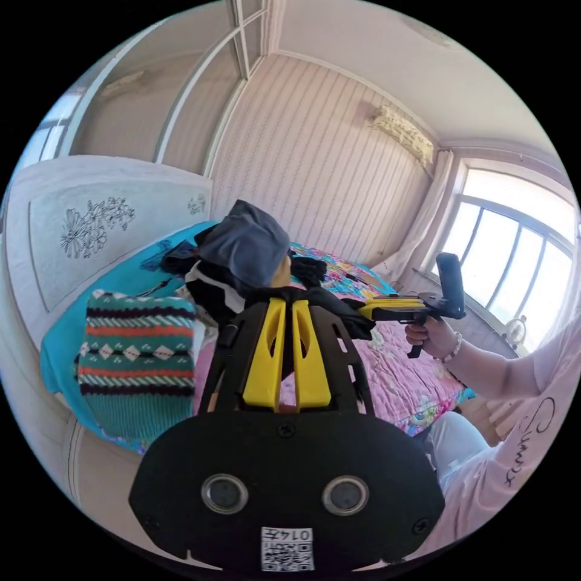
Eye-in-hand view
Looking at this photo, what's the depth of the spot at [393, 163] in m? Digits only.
1.7
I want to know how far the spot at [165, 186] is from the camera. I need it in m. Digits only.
0.7
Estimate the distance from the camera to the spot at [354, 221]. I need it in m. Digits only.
2.1
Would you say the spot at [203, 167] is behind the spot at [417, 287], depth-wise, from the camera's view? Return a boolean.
False
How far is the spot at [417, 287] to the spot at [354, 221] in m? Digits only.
1.4
